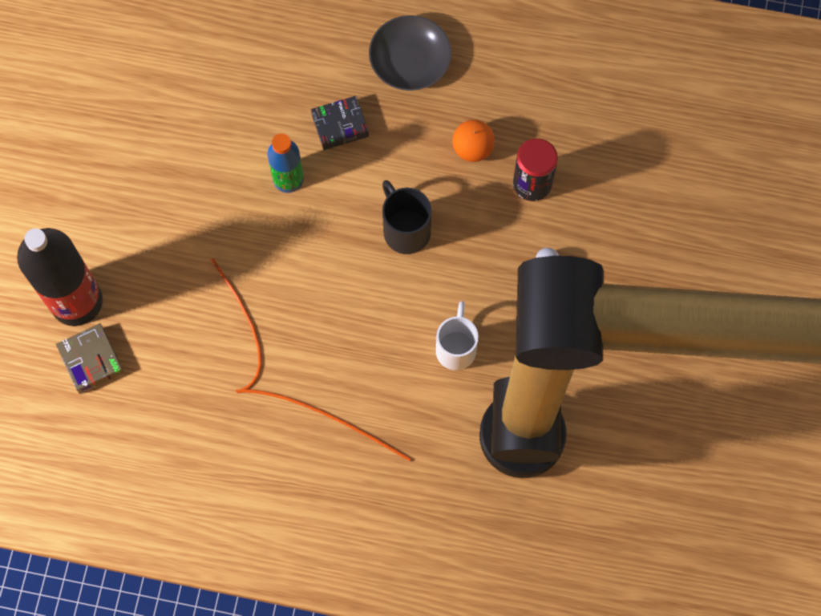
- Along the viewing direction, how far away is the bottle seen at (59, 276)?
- 2.50 metres
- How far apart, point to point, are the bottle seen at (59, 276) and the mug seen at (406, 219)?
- 0.59 metres
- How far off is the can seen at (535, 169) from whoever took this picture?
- 2.67 metres
